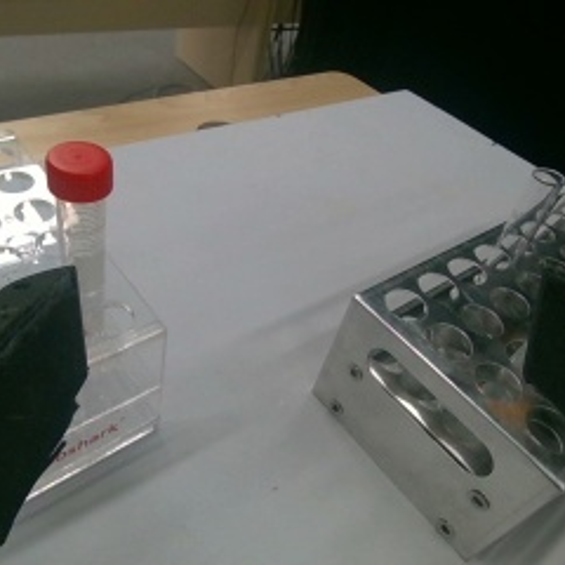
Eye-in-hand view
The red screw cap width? 0.020 meters
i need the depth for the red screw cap 0.162 meters
